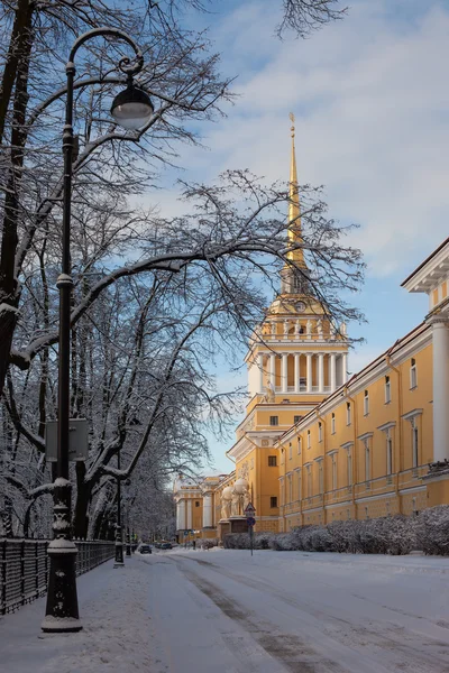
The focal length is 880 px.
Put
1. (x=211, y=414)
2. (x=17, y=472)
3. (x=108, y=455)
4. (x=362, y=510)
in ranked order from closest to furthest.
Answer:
(x=211, y=414), (x=108, y=455), (x=17, y=472), (x=362, y=510)

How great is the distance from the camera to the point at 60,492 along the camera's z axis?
441 inches

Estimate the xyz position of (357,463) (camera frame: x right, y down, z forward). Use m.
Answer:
(8.27, 7.92, 54.88)

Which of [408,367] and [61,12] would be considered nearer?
[61,12]

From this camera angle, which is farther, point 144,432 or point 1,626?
point 144,432

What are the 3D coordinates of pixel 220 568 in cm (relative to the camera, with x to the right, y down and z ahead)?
(-17, 1024, 3897)

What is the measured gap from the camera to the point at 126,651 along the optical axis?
9.45 meters

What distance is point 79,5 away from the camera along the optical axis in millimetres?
13352

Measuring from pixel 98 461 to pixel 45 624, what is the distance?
65.1 feet

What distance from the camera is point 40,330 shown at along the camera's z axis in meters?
20.2

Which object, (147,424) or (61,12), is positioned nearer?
(61,12)

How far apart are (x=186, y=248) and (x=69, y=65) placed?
4869 mm

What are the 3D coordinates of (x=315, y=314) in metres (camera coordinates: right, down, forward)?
(1.60, -0.38, 15.43)

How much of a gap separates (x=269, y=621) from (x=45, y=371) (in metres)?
14.2

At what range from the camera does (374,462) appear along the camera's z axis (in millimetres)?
50812

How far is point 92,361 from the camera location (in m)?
27.8

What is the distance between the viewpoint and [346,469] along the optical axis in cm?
5853

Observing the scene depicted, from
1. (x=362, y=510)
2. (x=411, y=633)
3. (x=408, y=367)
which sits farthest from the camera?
(x=362, y=510)

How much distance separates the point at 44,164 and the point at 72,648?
6.86m

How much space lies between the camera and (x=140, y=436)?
35.3 m

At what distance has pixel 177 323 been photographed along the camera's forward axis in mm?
24875

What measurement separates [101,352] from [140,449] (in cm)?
359

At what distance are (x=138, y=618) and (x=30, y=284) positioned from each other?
1030cm
